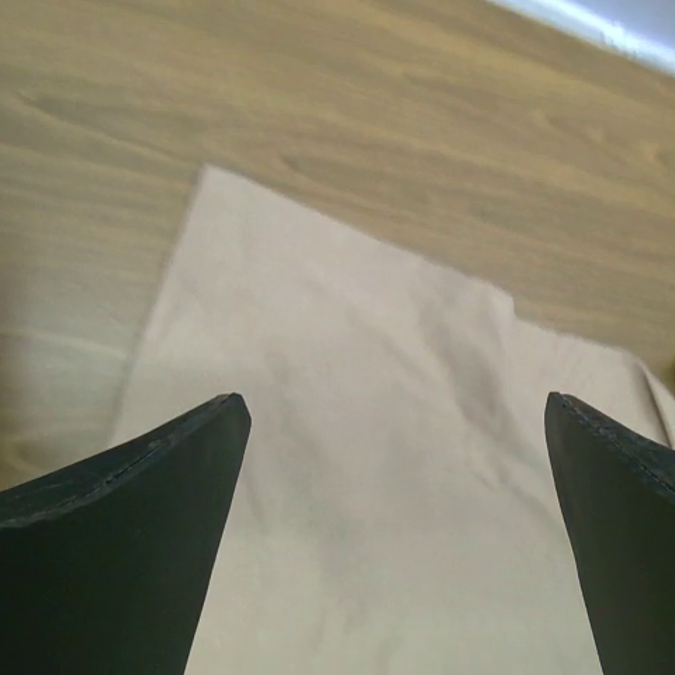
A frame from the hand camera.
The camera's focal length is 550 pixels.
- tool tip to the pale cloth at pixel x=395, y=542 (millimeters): 189
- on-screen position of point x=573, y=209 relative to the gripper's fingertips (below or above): above
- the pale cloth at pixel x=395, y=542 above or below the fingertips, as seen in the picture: below
